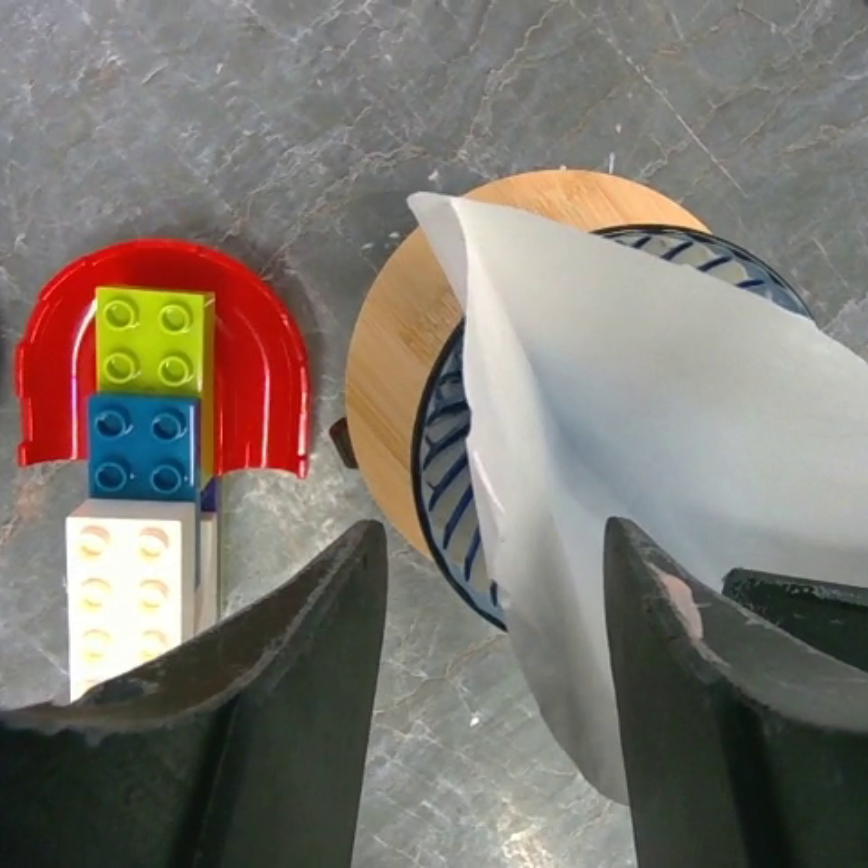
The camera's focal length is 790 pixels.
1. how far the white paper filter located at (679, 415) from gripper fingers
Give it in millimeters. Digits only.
48
